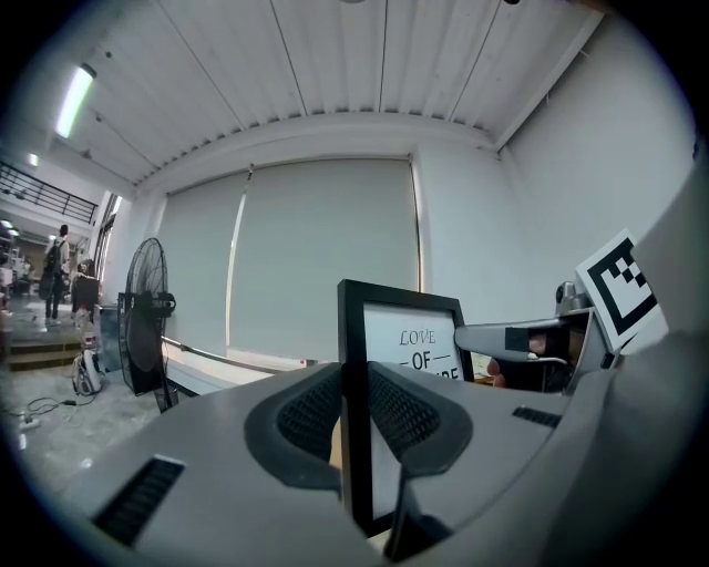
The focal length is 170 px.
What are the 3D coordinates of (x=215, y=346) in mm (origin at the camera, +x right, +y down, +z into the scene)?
(-1632, 753, 1543)

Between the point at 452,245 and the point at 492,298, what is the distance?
62.0cm

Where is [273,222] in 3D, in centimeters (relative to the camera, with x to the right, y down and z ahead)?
(-89.1, -64.1, 164.1)

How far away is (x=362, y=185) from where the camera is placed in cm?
165.3

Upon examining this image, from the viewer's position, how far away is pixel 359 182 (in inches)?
65.29

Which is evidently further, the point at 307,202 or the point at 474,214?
the point at 307,202

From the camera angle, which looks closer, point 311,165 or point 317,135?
point 317,135

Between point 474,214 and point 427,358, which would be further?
point 474,214

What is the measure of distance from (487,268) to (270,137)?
8.775 feet

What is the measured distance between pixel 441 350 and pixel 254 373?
1.99 m

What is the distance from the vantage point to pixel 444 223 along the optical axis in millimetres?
1358

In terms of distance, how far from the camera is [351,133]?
1.47m

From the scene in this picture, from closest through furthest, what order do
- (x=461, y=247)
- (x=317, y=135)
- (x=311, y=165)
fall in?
(x=461, y=247), (x=317, y=135), (x=311, y=165)

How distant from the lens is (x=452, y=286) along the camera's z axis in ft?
4.27

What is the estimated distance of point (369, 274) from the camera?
1559 mm

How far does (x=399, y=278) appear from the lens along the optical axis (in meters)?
1.55

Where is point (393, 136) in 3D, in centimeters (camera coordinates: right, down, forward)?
(41.6, -159.7, 148.4)

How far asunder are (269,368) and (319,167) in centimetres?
232.5

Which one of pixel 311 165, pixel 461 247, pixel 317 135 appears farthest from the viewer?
pixel 311 165

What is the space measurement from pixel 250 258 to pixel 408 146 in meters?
2.15

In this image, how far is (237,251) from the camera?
5.324ft

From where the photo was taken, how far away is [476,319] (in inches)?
49.79

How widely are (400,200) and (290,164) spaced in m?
1.38
